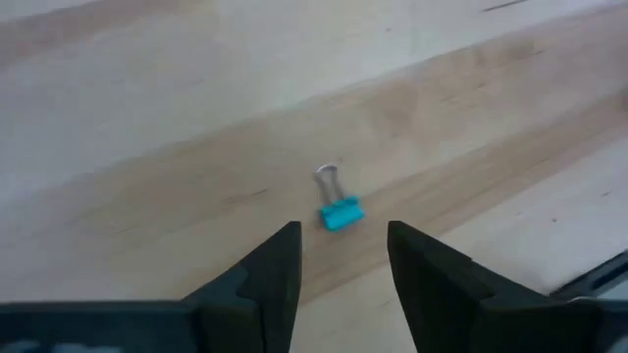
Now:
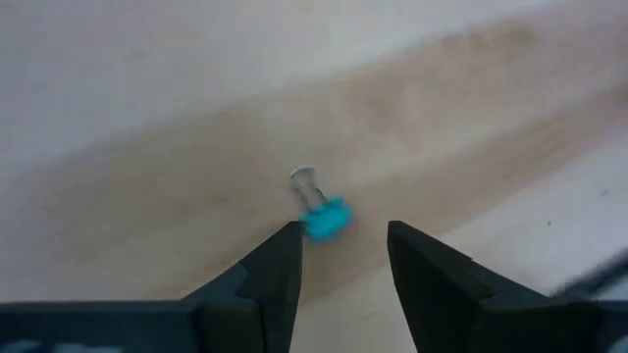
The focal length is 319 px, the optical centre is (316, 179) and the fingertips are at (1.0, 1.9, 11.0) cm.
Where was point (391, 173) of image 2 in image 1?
[403, 172]
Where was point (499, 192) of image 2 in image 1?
[502, 192]
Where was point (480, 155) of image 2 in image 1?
[484, 158]
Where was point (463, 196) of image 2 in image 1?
[468, 195]
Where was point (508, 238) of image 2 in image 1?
[511, 235]
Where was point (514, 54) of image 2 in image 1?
[519, 67]
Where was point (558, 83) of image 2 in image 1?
[561, 92]
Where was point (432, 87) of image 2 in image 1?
[441, 97]
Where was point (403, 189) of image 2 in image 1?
[414, 188]
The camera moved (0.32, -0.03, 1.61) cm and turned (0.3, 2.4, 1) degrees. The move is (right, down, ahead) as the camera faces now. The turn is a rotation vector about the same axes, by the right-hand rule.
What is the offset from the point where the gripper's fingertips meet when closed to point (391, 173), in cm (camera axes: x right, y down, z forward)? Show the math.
Match in image 1: (403, 172)
Lens distortion: small
Corrected for the turn = (403, 172) rotated by (-0.3, -2.4, -1) degrees = (389, 172)
Shift in x = 389 - 391 = -2 px, too small to triangulate
Depth ~ 11.6 cm
Right of the camera = (x - centre x) * depth / focal length = (391 - 316) * 11.6 / 319 = 2.7 cm
Down from the camera = (y - centre y) * depth / focal length = (173 - 179) * 11.6 / 319 = -0.2 cm
Offset = (right, down, depth) - fingertips = (2.7, -0.2, 11.6) - (1.0, 1.9, 11.0) = (1.7, -2.1, 0.6) cm
Between the fingers? maybe
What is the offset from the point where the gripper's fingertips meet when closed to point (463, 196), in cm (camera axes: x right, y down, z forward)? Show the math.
Match in image 1: (468, 195)
Lens distortion: small, but there's too little parallax to triangulate reliably
Depth ~ 12.9 cm
Right of the camera = (x - centre x) * depth / focal length = (463 - 316) * 12.9 / 319 = 5.9 cm
Down from the camera = (y - centre y) * depth / focal length = (196 - 179) * 12.9 / 319 = 0.7 cm
Offset = (right, down, depth) - fingertips = (5.9, 0.7, 12.9) - (1.0, 1.9, 11.0) = (4.9, -1.2, 1.9) cm
Between the fingers? no
